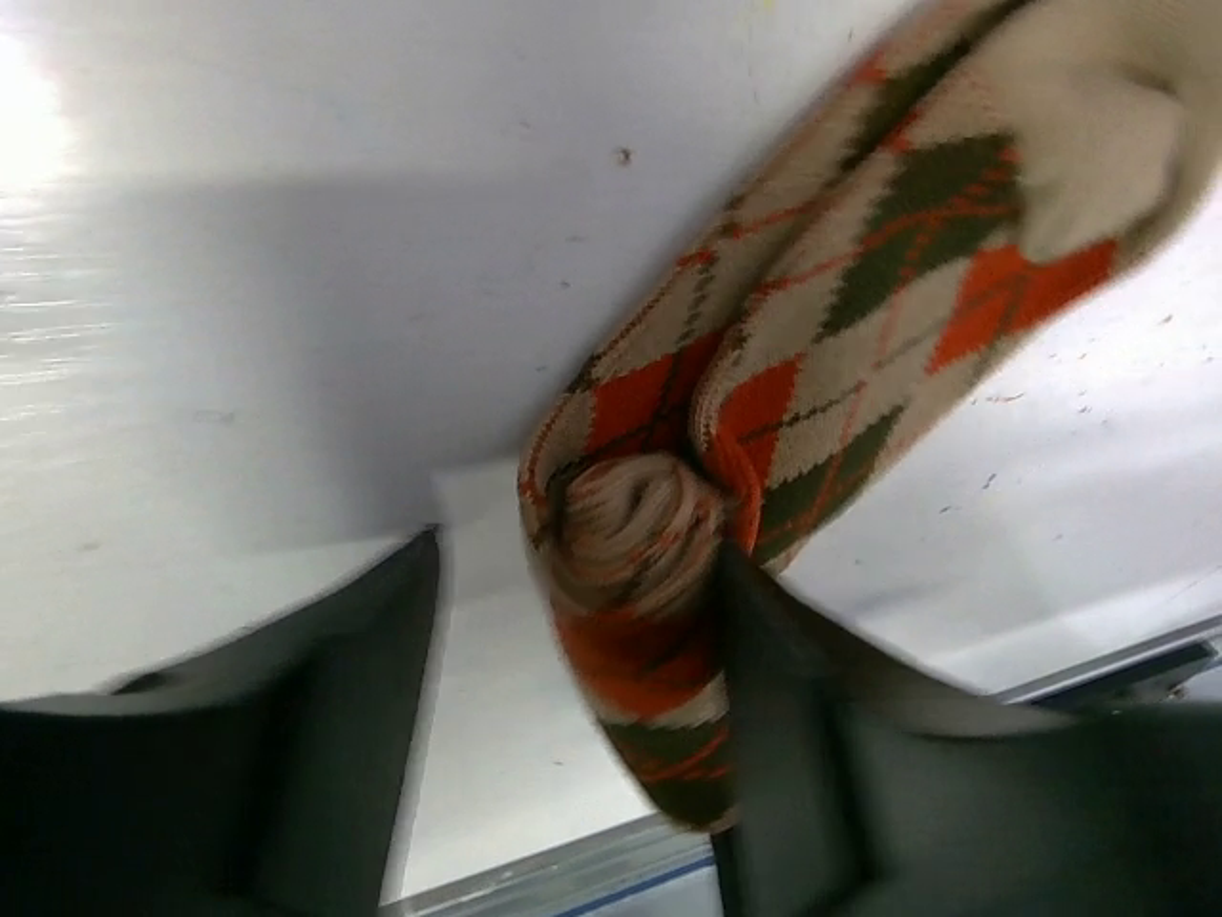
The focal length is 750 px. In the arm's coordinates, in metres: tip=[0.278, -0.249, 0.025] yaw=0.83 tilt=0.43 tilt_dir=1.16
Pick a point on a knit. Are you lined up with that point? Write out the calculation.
Knit: pixel (1016, 148)
Going straight down, the gripper lands at: (578, 552)
Offset right in the image ≈ 0.082 m
Offset up in the image ≈ 0.069 m
Image right, in the arm's axes = (cos(yaw), sin(yaw)) = (cos(0.83), sin(0.83)) = (0.675, 0.738)
Image up, in the arm's axes = (-sin(yaw), cos(yaw)) = (-0.738, 0.675)
Move = offset right × image right + offset up × image up = 0.082 × (0.675, 0.738) + 0.069 × (-0.738, 0.675) = (0.004, 0.107) m
Target = tip + move = (0.278, -0.249) + (0.004, 0.107) = (0.282, -0.142) m
Length of the move = √(0.004² + 0.107²) = 0.107 m
Lined up (within 0.02 m)? 0.107 ≥ 0.02, so no
